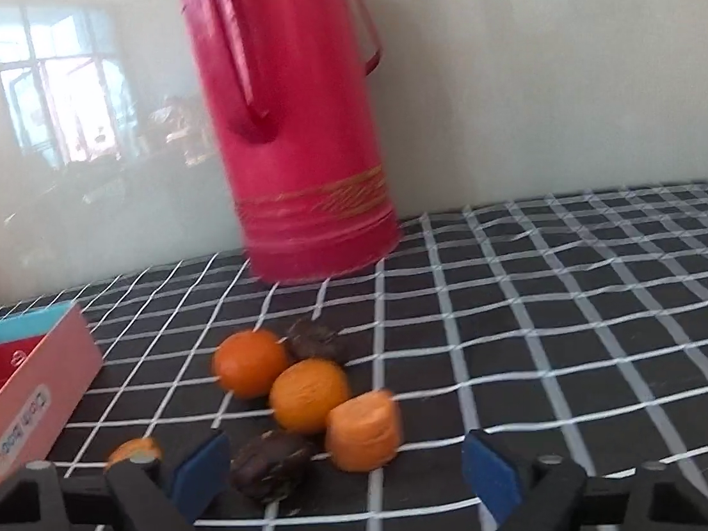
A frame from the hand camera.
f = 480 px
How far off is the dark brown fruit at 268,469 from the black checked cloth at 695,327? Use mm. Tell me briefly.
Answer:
Roughly 261 mm.
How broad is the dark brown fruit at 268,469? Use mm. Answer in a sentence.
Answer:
My estimate is 31 mm.
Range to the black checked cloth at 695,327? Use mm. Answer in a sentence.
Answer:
It's roughly 239 mm from the lens.
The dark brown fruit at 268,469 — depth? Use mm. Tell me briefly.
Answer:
Somewhere near 194 mm.
